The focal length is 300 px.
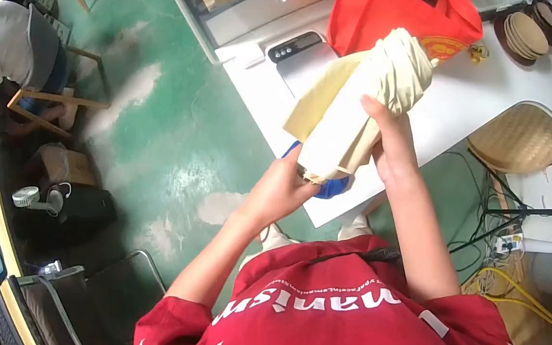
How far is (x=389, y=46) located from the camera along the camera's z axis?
0.292 m

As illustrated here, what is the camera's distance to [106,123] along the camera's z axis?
1.416 metres

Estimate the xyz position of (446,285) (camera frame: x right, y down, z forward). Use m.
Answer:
(0.220, 0.141, 0.311)

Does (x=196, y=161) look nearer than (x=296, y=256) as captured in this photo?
No

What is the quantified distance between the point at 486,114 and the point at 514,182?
28.75 inches

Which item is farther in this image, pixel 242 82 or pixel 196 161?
pixel 196 161

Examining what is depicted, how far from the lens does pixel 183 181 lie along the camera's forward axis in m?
1.355

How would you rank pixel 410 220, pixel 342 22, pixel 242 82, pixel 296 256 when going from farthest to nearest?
1. pixel 242 82
2. pixel 342 22
3. pixel 296 256
4. pixel 410 220

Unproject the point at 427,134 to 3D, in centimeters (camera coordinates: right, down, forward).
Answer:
(35.0, -9.1, 61.7)

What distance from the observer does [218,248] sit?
35.9 centimetres

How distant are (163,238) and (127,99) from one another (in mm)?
760

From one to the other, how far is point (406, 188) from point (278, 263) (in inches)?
9.62

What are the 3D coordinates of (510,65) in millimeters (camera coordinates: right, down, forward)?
(670, -317, 606)

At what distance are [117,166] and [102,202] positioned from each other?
0.207 metres

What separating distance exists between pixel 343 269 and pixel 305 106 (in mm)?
223

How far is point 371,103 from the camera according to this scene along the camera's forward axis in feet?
1.015

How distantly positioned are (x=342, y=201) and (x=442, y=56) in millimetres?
387

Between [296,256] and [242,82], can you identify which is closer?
[296,256]

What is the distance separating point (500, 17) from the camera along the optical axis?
58.3cm

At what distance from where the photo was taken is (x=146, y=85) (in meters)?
1.417

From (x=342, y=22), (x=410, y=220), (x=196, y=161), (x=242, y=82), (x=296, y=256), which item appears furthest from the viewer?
(x=196, y=161)

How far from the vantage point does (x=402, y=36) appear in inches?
11.21

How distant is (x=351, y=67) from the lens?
0.336 metres
